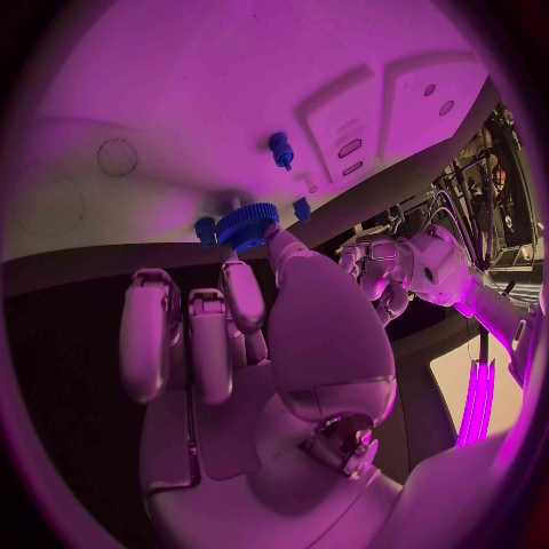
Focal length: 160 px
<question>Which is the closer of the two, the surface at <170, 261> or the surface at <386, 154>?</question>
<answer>the surface at <386, 154></answer>
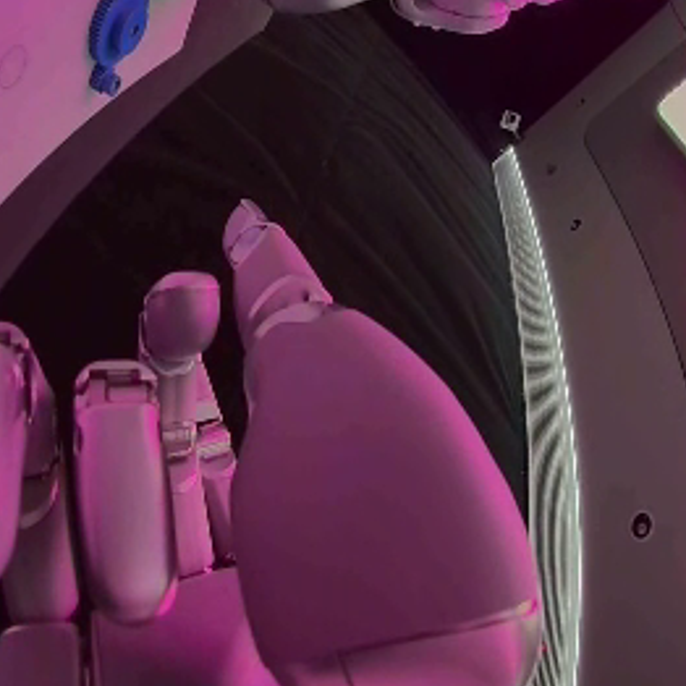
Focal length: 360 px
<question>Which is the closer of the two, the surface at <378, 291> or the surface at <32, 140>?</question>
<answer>the surface at <32, 140></answer>
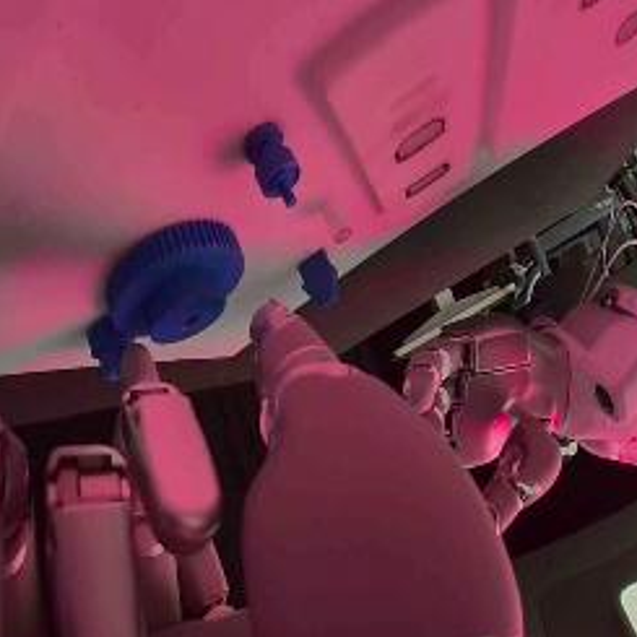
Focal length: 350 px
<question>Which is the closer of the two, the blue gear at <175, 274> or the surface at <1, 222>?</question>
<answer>the surface at <1, 222></answer>
